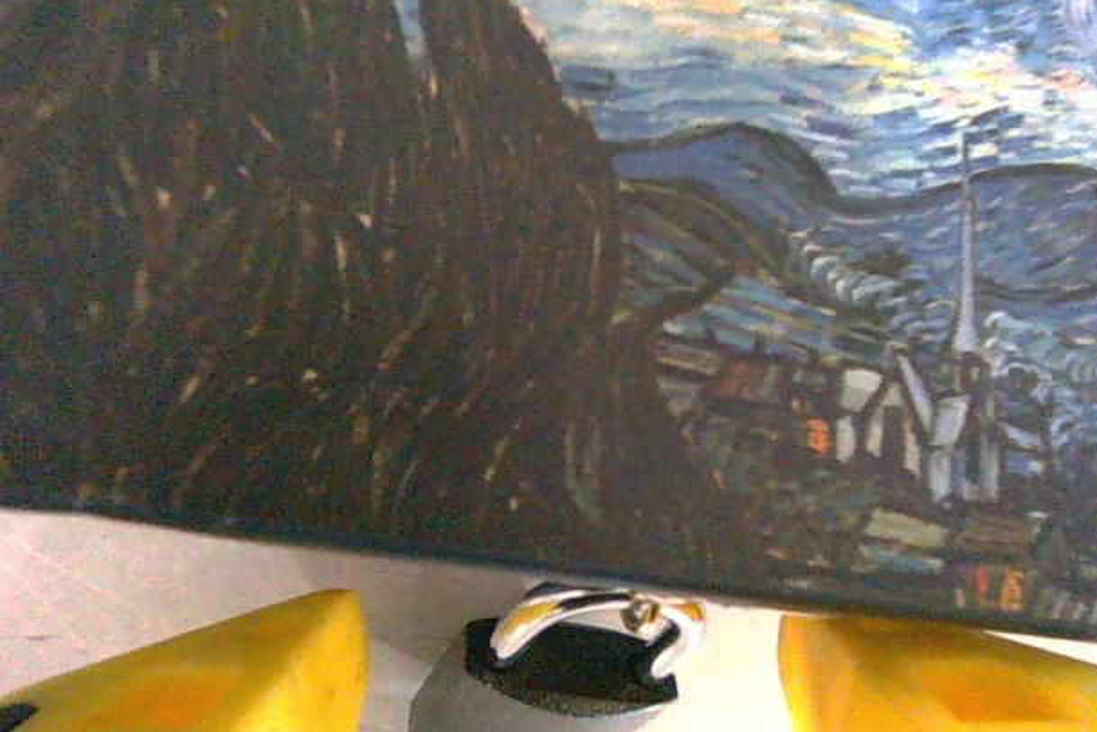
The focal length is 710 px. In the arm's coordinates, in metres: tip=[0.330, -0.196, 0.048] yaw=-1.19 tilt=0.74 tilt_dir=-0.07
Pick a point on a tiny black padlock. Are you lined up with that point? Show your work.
Tiny black padlock: at (550, 693)
Spot straight below the gripper: (542, 616)
Error right in the image ≈ 0.002 m
Error up in the image ≈ -0.011 m
Image right, in the arm's axes = (cos(yaw), sin(yaw)) = (cos(-1.19), sin(-1.19)) = (0.372, -0.928)
Image up, in the arm's axes = (-sin(yaw), cos(yaw)) = (0.928, 0.372)
Move = error right × image right + error up × image up = 0.002 × (0.372, -0.928) + (-0.011) × (0.928, 0.372) = (-0.009, -0.006) m
New position = tip + move = (0.330, -0.196) + (-0.009, -0.006) = (0.321, -0.202) m
Length of the move = √((-0.009)² + (-0.006)²) = 0.011 m
Lined up (within 0.02 m)? 0.011 < 0.02, so yes
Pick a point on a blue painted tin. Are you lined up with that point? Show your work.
Blue painted tin: at (595, 233)
Spot straight below the gripper: (542, 616)
Error right in the image ≈ -0.012 m, ignoring height (the point only appears right of the landing spot because of the viewpoint)
Error up in the image ≈ 0.040 m
Image right, in the arm's axes = (cos(yaw), sin(yaw)) = (cos(-1.19), sin(-1.19)) = (0.372, -0.928)
Image up, in the arm's axes = (-sin(yaw), cos(yaw)) = (0.928, 0.372)
Move = error right × image right + error up × image up = -0.012 × (0.372, -0.928) + 0.040 × (0.928, 0.372) = (0.033, 0.026) m
New position = tip + move = (0.330, -0.196) + (0.033, 0.026) = (0.363, -0.170) m
Length of the move = √(0.033² + 0.026²) = 0.042 m
Lined up (within 0.02 m)? 0.042 ≥ 0.02, so no
